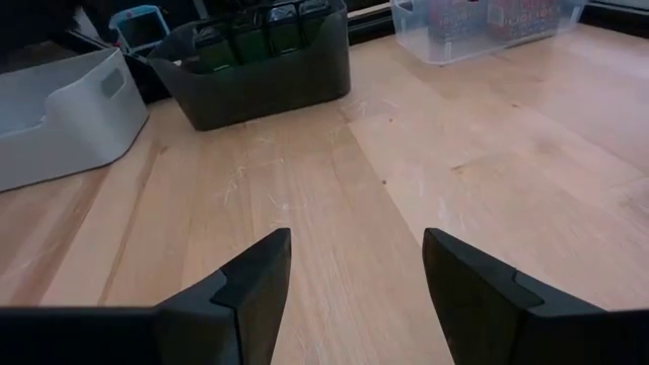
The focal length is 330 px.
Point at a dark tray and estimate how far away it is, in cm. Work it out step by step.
Location: (265, 85)
Endpoints: (164, 83), (348, 46)
Apparent size = √((348 − 164)² + (83 − 46)²) = 188 px
Actual size ≈ 18.2 cm
Distance = focal length × actual size / apparent size = 330 × 18.2 / 188 = 31.9 cm
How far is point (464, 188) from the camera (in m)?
0.209
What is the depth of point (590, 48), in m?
0.322
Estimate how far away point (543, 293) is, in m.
0.063
